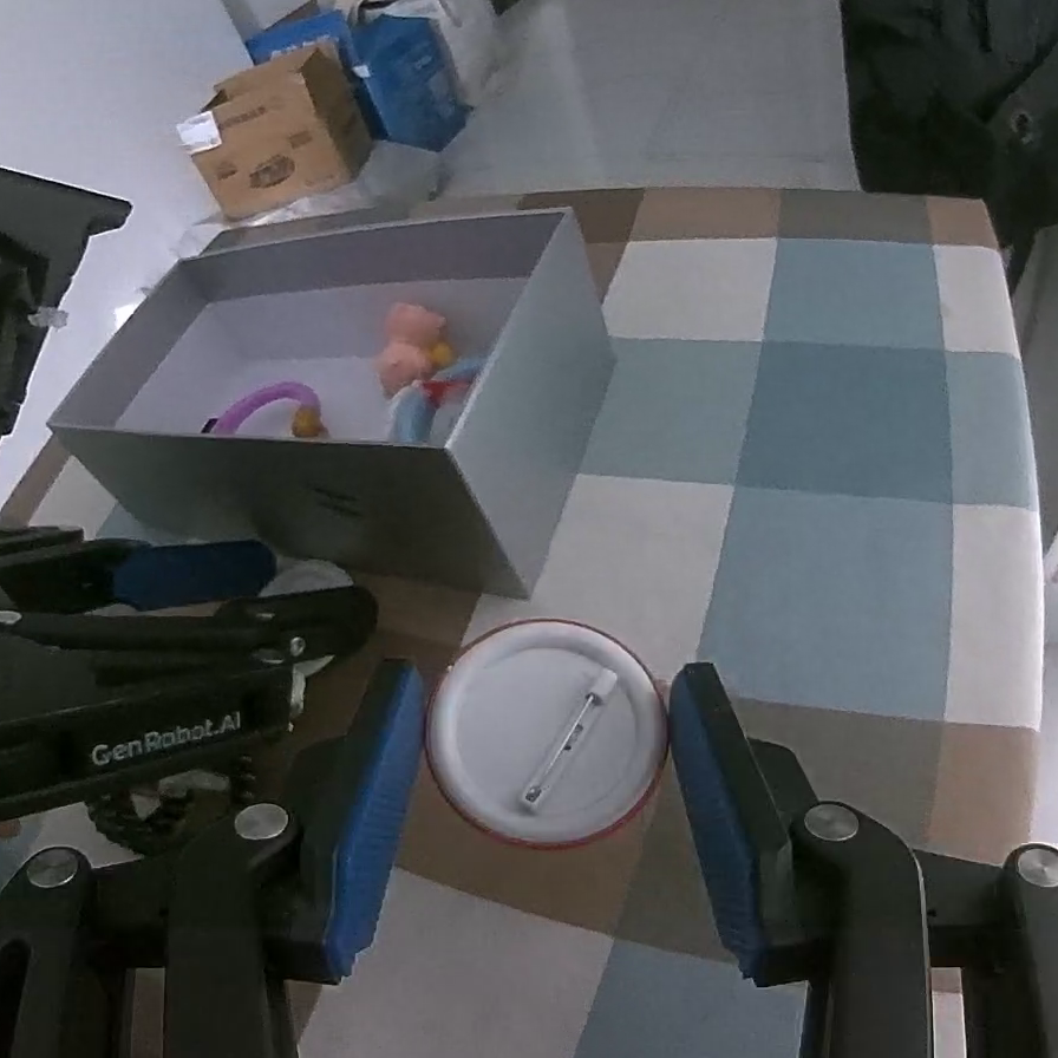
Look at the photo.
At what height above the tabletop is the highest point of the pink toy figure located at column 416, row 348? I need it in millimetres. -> 29
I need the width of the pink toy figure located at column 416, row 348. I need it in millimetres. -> 29
